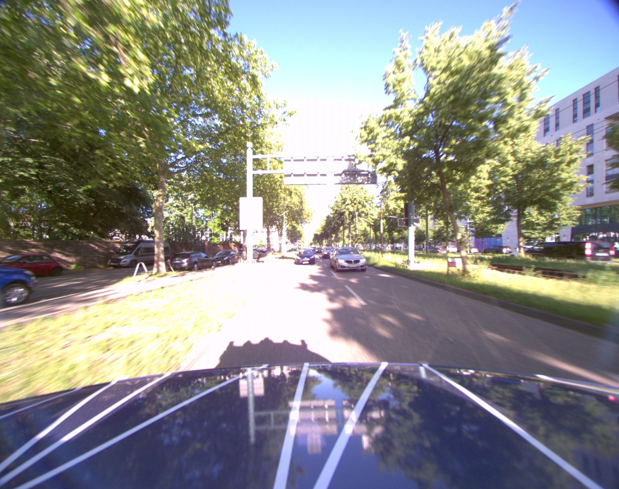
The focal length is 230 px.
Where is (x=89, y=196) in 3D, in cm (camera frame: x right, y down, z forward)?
(-1739, -381, 1809)

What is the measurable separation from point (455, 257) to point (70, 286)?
3039 cm

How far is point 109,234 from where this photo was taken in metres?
29.8

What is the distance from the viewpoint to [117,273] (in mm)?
15990

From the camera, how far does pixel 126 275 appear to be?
15.1 m

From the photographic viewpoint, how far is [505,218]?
2074cm

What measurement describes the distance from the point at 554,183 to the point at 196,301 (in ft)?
73.4

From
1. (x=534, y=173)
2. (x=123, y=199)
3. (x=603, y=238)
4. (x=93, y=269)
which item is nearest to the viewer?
(x=534, y=173)

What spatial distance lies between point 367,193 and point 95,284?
2532 centimetres

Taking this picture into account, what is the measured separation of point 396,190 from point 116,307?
1746cm

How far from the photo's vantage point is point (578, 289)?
7345 mm

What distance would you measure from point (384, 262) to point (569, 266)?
1041cm

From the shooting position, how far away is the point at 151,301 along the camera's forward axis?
248 inches

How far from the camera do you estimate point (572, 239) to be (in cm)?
3745

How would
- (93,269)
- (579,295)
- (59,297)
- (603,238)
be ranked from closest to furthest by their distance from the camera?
(579,295) < (59,297) < (93,269) < (603,238)

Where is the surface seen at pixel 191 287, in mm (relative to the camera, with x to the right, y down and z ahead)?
(-4371, 1597, 8436)

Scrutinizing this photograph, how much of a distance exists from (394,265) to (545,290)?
8.40 m

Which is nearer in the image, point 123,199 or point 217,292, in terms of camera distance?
point 217,292

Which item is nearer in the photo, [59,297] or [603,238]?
[59,297]

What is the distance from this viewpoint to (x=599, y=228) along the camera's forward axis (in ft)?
111

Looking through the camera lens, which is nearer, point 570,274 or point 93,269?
point 570,274

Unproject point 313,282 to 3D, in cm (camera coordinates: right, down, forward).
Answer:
(17, 178, 1061)

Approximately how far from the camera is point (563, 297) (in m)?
6.38
